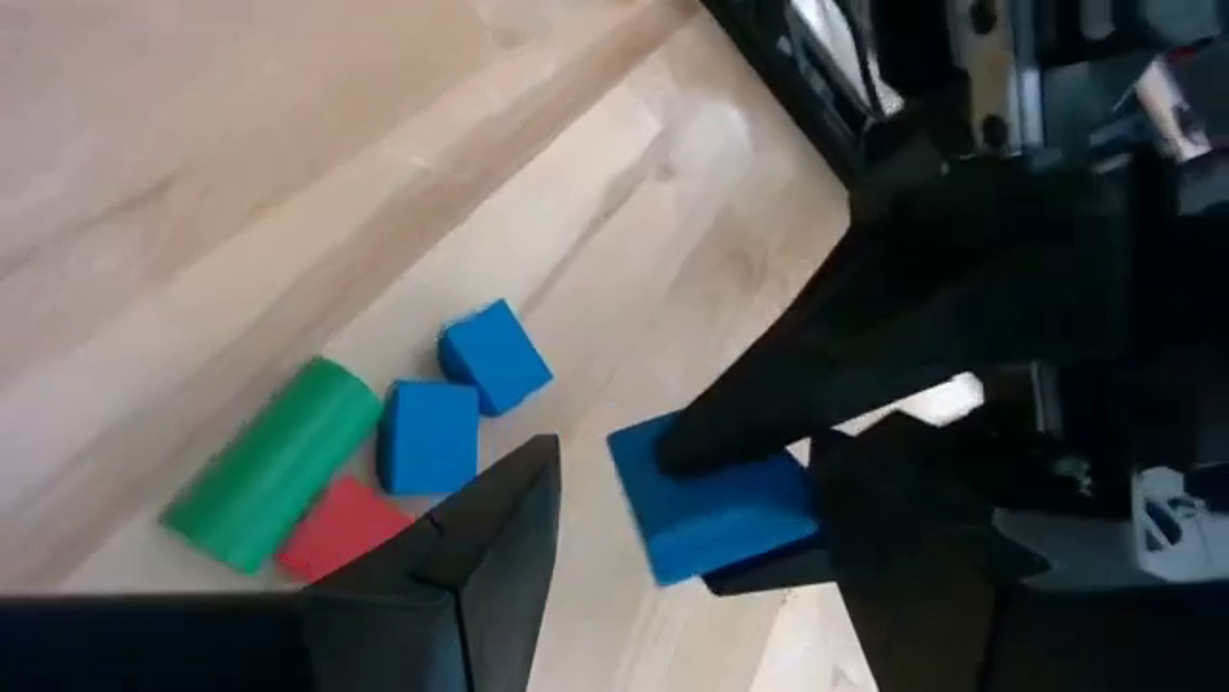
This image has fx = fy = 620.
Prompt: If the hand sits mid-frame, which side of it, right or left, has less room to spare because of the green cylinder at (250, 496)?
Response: Left

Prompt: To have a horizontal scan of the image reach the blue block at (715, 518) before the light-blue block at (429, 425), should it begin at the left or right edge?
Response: Right

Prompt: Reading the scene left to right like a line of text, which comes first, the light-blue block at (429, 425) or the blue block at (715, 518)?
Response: The light-blue block

